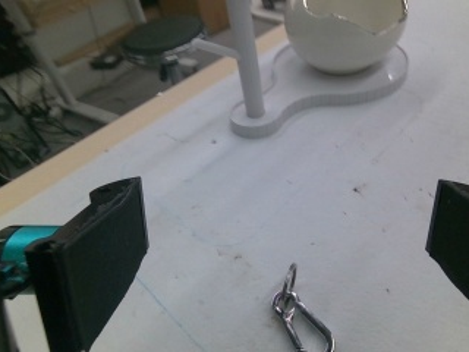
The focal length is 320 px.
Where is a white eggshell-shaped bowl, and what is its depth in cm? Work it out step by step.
Pixel: (345, 33)
Edge pixels: (287, 37), (399, 37)
Span in pixels = 399 - 287 = 112 px
Physical span ≈ 11.9 cm
Depth = focal length · physical span / span in pixels = 320 · 11.9 / 112 = 34.0 cm
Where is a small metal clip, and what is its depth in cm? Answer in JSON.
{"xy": [286, 301], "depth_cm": 21.0}
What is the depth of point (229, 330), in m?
0.20
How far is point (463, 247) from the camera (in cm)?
8.3
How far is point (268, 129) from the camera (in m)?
0.34
